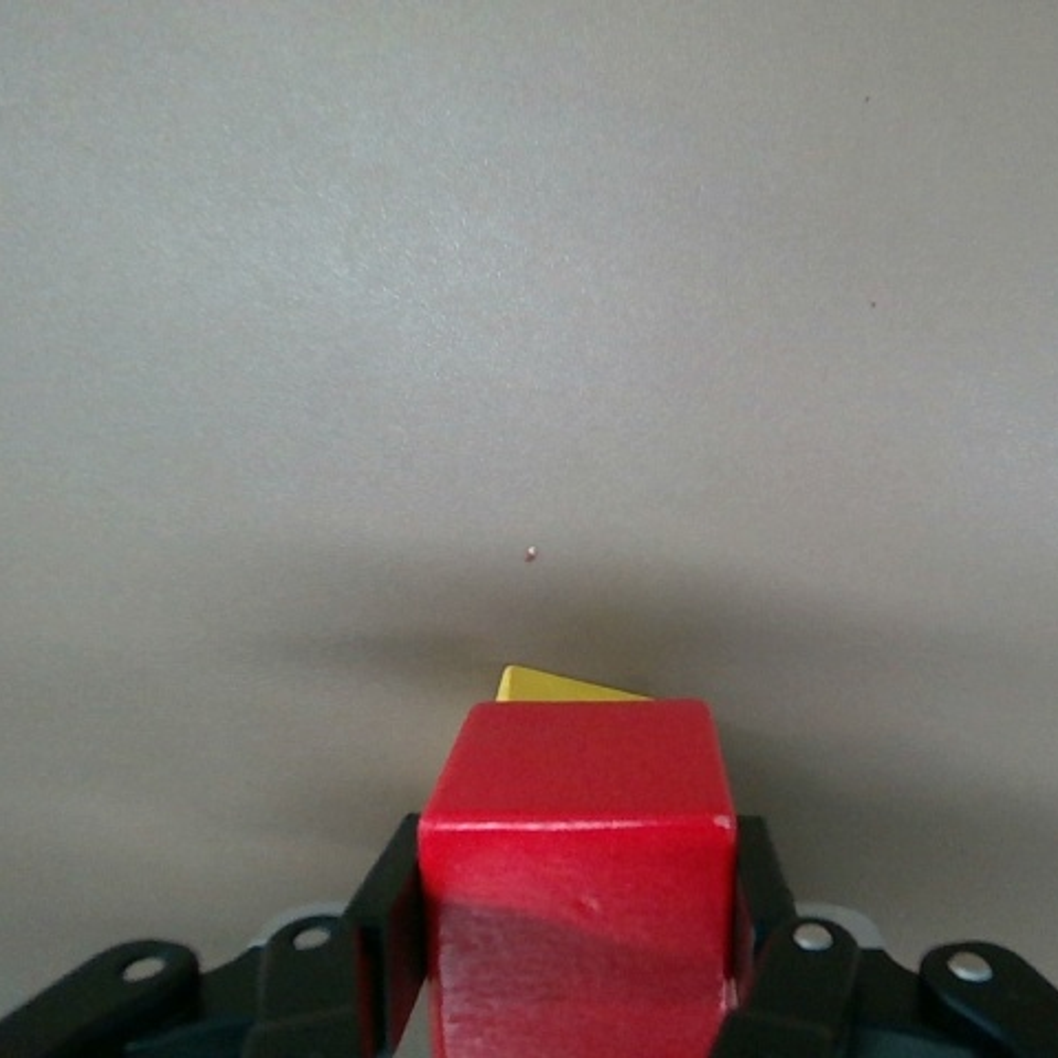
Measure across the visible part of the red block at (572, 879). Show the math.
Actual span: about 4.9 cm
Opposite edges: (422, 879), (732, 879)
Apparent span = 732 - 422 = 310 px
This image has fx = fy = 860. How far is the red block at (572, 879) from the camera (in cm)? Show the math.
Distance from the camera = focal length * actual span / apparent span = 860 * 4.9 / 310 = 13.6 cm
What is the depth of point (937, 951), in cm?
11.1
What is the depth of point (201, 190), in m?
0.207
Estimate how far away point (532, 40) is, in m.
0.212
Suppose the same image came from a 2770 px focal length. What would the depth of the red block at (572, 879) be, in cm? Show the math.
Distance from the camera = focal length * actual span / apparent span = 2770 * 4.9 / 310 = 43.8 cm
